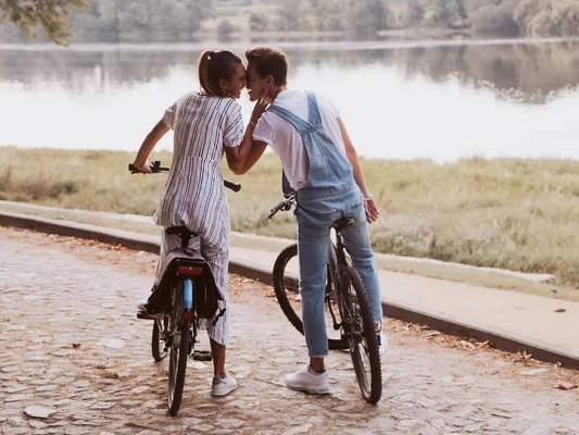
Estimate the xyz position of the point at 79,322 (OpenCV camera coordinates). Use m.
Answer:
(-1.60, 0.80, 7.44)

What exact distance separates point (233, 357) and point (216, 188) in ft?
5.43

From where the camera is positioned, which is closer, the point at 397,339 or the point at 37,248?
the point at 397,339

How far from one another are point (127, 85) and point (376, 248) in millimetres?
61186

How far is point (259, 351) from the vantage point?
672cm

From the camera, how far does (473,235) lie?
1540 cm

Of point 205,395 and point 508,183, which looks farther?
point 508,183

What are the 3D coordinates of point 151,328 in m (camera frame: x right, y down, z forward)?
(-1.03, 0.83, 7.29)

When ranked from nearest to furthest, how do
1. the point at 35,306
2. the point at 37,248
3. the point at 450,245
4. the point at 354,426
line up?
the point at 354,426 → the point at 35,306 → the point at 37,248 → the point at 450,245

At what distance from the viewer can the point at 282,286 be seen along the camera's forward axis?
6.90m

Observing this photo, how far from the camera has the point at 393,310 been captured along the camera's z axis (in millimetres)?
7933

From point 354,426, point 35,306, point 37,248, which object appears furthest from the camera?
point 37,248

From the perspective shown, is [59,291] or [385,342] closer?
[385,342]

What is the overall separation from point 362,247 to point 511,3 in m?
77.7

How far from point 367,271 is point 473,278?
17.0 feet

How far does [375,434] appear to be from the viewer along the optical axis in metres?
5.03

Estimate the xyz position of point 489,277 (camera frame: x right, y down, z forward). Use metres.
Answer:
(2.24, 0.68, 10.91)

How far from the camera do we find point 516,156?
30.6 metres

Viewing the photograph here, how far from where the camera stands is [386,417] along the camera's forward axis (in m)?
5.32

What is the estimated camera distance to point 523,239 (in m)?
15.4

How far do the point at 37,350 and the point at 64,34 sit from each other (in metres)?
12.0

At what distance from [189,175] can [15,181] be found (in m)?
18.4

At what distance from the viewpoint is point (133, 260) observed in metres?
10.5
